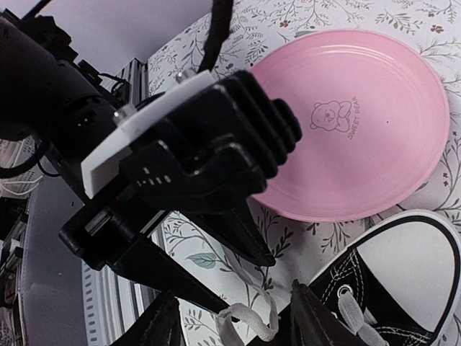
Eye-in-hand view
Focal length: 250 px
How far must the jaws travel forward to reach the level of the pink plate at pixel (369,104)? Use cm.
12.8
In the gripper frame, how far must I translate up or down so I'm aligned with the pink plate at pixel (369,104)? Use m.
up 0.062
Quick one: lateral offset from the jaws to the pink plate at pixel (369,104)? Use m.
right 0.117
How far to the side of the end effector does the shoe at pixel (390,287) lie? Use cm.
right 8.0
